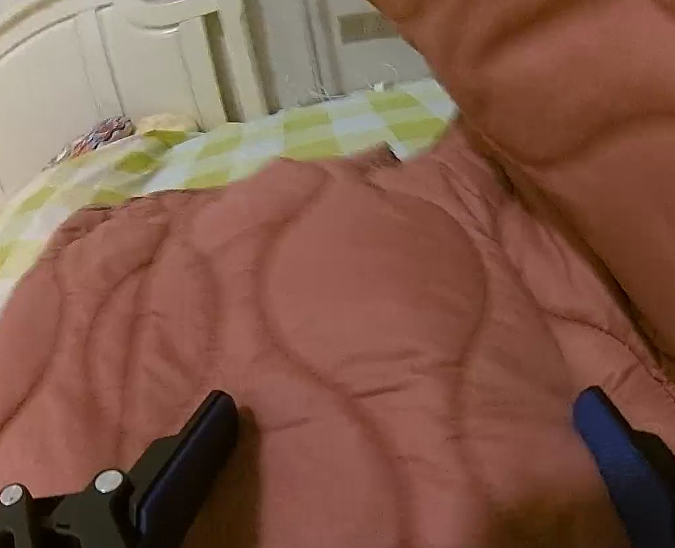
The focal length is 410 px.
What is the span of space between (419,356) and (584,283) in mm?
60

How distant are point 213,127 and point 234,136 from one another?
751mm

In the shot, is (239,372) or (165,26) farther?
(165,26)

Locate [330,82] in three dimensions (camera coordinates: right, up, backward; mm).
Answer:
(-40, 589, -1169)

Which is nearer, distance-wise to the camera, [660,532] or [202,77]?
[660,532]

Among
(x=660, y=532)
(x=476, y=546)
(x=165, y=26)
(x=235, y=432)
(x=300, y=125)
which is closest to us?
(x=660, y=532)

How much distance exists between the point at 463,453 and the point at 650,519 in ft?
0.154

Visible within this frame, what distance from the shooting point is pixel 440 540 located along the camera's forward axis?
2.93 inches

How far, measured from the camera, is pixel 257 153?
434mm

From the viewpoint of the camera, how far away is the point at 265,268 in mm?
142

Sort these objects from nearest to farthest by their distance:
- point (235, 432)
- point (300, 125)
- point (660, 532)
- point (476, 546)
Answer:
point (660, 532) → point (476, 546) → point (235, 432) → point (300, 125)

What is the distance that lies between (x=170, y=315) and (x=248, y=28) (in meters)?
1.152

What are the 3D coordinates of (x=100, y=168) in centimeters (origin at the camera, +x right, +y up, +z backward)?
(-30.1, 12.8, -43.9)

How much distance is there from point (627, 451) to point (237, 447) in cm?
9.7

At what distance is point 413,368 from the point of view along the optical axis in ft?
0.341

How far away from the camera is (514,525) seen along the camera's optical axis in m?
0.074

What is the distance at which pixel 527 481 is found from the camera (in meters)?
0.081

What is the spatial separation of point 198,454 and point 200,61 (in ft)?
4.017

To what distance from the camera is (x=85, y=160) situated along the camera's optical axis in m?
0.458

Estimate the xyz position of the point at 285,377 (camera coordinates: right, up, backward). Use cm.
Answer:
(-1.5, -2.9, -11.3)

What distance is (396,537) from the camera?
0.076 metres

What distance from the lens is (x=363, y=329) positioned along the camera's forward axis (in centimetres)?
11.6

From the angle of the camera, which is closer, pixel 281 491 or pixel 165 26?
pixel 281 491
